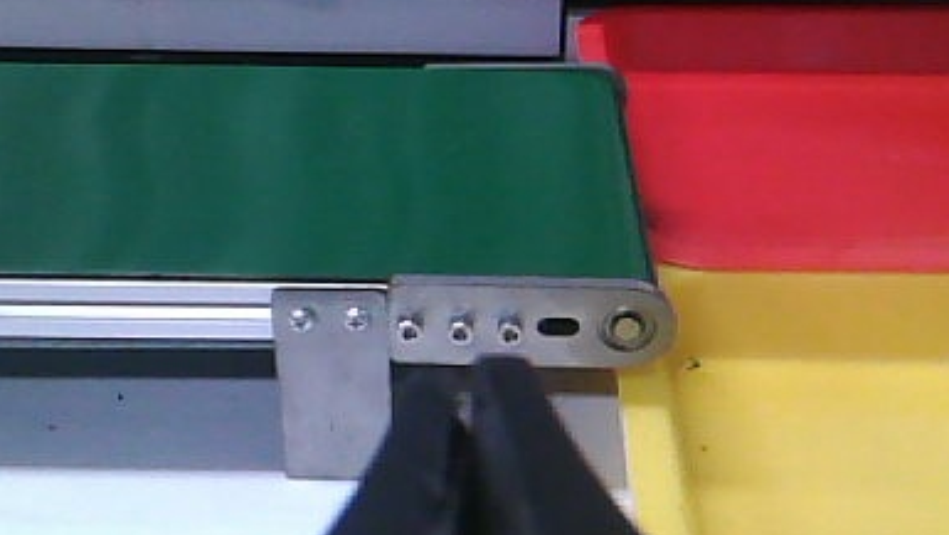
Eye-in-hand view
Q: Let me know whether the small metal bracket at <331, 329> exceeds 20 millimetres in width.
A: yes
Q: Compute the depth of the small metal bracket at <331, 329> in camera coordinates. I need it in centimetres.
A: The camera is 34.6 centimetres from the small metal bracket at <331, 329>.
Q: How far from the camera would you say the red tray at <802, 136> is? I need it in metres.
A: The red tray at <802, 136> sits about 0.567 metres away.
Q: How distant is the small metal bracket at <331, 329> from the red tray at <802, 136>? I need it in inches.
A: Somewhere around 11.8 inches.
